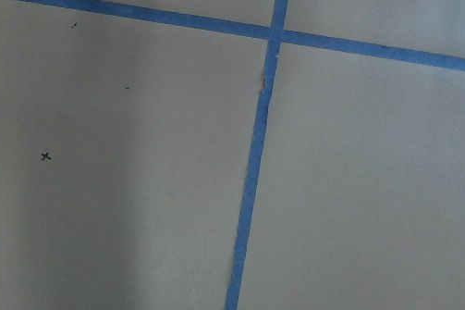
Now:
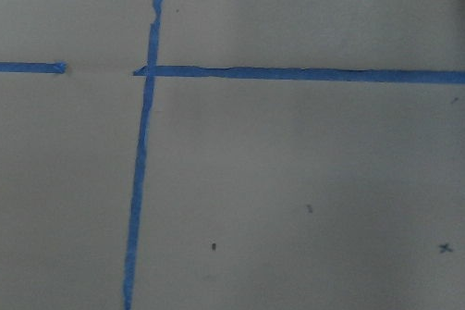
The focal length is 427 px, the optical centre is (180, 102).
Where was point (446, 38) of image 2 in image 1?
out of view
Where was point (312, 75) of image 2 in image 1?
out of view
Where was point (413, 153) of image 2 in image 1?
[33, 70]
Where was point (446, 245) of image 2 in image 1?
[50, 153]
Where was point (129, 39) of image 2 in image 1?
out of view
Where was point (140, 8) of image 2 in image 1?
out of view
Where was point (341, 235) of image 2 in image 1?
out of view
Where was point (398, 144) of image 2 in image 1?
[22, 61]
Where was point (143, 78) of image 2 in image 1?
out of view
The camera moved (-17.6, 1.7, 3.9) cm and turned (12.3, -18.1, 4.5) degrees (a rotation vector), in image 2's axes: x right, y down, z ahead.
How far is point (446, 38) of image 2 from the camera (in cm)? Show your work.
Match in image 1: out of view, so can't triangulate
Depth by eye ~ 32.1 cm
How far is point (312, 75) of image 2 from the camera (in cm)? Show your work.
Match in image 1: out of view, so can't triangulate
Depth by eye ~ 34.6 cm
